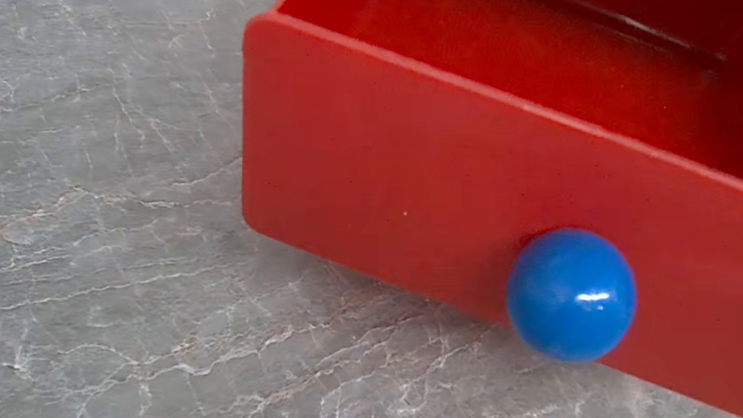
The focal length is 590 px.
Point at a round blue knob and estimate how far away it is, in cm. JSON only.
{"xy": [574, 283], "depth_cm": 13.0}
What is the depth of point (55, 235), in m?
0.252
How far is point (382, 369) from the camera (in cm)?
24.9
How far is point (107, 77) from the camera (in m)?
0.316
